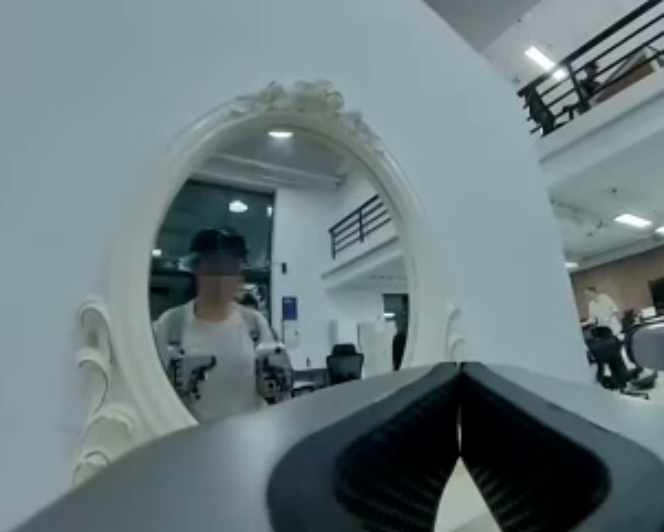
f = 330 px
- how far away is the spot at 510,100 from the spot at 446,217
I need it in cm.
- roughly 87.2 cm
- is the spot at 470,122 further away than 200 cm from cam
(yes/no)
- no
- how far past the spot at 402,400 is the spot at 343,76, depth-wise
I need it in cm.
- roughly 60.9 cm
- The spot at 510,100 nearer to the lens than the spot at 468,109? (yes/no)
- no
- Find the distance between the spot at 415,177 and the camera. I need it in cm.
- roughly 69.9 cm
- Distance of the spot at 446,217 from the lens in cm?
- roughly 71.0 cm
